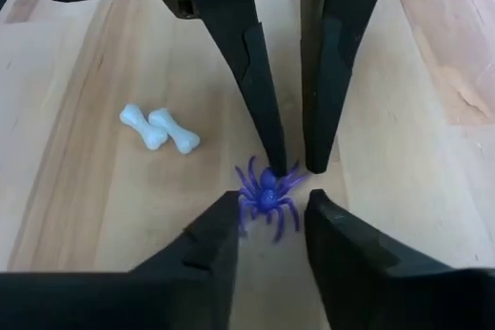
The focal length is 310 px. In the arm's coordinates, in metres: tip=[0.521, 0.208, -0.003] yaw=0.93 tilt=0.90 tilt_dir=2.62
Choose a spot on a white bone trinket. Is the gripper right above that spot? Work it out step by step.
White bone trinket: at (159, 132)
Spot straight below the gripper: (277, 211)
Error right in the image ≈ -0.044 m
Error up in the image ≈ 0.029 m
Image right, in the arm's axes = (cos(yaw), sin(yaw)) = (cos(0.93), sin(0.93)) = (0.598, 0.802)
Image up, in the arm's axes = (-sin(yaw), cos(yaw)) = (-0.802, 0.598)
Move = error right · image right + error up · image up = -0.044 · (0.598, 0.802) + 0.029 · (-0.802, 0.598) = (-0.050, -0.018) m
Target = tip + move = (0.521, 0.208) + (-0.050, -0.018) = (0.471, 0.190) m
Length of the move = √((-0.050)² + (-0.018)²) = 0.053 m
Lined up (within 0.02 m)? 0.053 ≥ 0.02, so no
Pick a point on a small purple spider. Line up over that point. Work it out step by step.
Small purple spider: at (267, 191)
Spot straight below the gripper: (277, 211)
Error right in the image ≈ -0.003 m
Error up in the image ≈ 0.004 m
Image right, in the arm's axes = (cos(yaw), sin(yaw)) = (cos(0.93), sin(0.93)) = (0.598, 0.802)
Image up, in the arm's axes = (-sin(yaw), cos(yaw)) = (-0.802, 0.598)
Move = error right · image right + error up · image up = -0.003 · (0.598, 0.802) + 0.004 · (-0.802, 0.598) = (-0.005, 0.000) m
Target = tip + move = (0.521, 0.208) + (-0.005, 0.000) = (0.516, 0.208) m
Length of the move = √((-0.005)² + 0.000²) = 0.005 m
Lined up before moving (within 0.02 m)? 0.005 < 0.02, so yes
